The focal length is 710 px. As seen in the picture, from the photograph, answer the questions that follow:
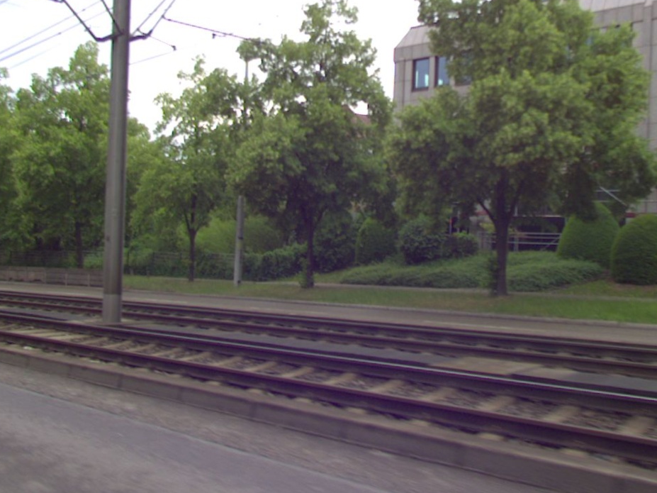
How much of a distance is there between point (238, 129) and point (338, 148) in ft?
13.7

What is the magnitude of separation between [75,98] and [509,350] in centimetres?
3134

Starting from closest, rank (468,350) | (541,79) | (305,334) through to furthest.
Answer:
(468,350), (305,334), (541,79)

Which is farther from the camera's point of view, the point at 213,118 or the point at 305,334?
the point at 213,118

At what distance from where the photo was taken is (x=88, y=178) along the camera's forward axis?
119ft

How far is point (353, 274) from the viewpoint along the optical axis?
32135 mm

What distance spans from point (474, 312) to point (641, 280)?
7.56m

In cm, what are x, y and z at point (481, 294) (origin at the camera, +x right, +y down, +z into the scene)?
(564, 171, 2611)

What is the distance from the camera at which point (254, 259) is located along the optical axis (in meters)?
34.6

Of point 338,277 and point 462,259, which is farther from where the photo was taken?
point 338,277

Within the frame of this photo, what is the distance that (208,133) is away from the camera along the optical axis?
31436 millimetres

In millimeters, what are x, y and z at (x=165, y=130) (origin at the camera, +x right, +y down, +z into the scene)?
(-7142, -4934, 30876)

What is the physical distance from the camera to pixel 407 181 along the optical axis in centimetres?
2392

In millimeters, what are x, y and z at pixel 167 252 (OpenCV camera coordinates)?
(-9194, 315, 40412)

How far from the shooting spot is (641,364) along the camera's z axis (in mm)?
9647

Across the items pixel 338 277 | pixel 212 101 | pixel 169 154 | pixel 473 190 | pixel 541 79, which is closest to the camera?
pixel 541 79

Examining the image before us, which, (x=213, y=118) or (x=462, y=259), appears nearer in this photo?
(x=213, y=118)

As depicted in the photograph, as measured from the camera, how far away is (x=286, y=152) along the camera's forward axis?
2320 centimetres

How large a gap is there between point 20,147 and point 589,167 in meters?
33.1

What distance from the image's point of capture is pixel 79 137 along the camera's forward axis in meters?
35.5

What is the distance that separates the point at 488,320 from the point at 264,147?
879 centimetres

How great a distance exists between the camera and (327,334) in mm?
13126

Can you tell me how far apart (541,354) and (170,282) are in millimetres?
29409
